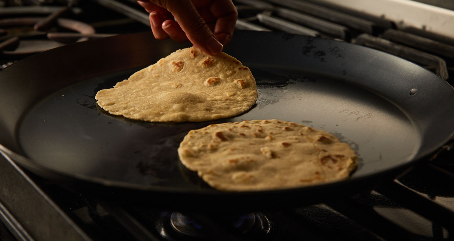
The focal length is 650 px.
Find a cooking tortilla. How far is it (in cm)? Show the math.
Pixel: (265, 155)
Endpoints: (178, 152), (356, 159)
Size in pixels = sqrt((356 - 178)^2 + (159 - 152)^2) = 178 px
Actual size ≈ 14.8 cm
Depth = focal length * actual size / size in pixels = 650 * 14.8 / 178 = 54.0 cm
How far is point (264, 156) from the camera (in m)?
0.535
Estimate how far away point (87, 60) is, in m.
0.738
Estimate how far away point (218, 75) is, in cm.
71.5
